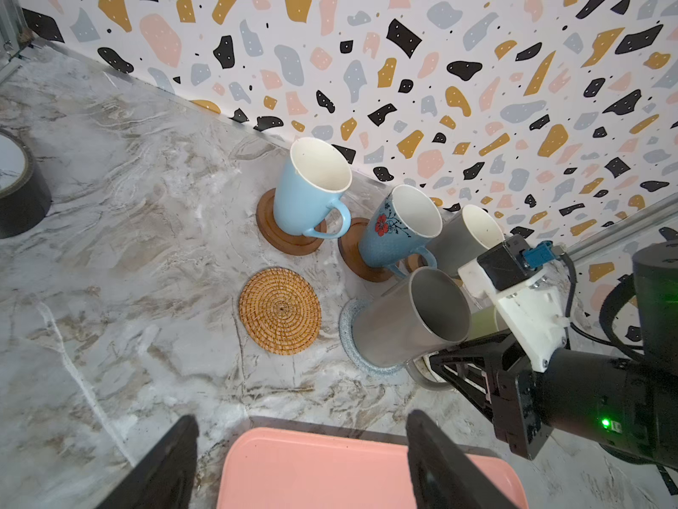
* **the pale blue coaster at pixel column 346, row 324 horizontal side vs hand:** right
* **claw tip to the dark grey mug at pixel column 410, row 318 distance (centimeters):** 21.7
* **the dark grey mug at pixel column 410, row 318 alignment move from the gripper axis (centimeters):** right: 11.1, down: 7.9
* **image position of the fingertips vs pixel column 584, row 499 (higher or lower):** higher
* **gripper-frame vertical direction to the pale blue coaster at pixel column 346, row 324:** down
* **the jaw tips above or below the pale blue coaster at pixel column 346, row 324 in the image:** below
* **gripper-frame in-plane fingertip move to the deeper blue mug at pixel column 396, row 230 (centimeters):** right: 12.6, down: 3.4
